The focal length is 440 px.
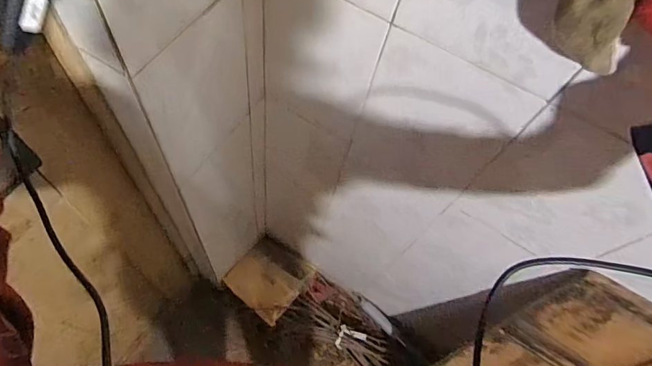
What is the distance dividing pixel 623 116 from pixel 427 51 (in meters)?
0.216

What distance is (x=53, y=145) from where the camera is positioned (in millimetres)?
554

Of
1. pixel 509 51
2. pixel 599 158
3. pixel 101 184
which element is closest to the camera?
pixel 509 51

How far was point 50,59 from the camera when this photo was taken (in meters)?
0.470

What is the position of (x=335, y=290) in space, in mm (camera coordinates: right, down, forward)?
(28, 369, 1553)

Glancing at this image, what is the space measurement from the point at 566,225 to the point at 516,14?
13.56 inches

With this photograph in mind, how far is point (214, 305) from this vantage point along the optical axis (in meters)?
1.467

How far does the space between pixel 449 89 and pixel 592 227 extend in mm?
277

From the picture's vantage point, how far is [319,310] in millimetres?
1497

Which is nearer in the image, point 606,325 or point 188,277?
point 606,325

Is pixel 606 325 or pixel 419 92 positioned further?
pixel 606 325

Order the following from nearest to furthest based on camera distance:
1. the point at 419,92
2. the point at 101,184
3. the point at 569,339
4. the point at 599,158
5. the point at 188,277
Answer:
the point at 599,158
the point at 419,92
the point at 101,184
the point at 569,339
the point at 188,277

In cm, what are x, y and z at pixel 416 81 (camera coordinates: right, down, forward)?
(12.0, -13.9, 61.2)

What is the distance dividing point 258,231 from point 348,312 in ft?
1.364

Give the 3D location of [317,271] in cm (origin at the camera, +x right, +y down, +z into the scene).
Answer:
(-3.4, 30.3, 154.8)

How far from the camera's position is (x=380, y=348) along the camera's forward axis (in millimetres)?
1490

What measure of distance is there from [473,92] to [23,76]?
0.527m

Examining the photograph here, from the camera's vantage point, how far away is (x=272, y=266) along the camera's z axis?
4.973ft

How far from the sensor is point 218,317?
1472mm

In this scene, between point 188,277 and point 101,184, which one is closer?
point 101,184

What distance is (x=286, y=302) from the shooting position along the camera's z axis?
1479mm

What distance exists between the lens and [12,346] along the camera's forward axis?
229mm

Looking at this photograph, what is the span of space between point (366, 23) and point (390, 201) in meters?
0.430
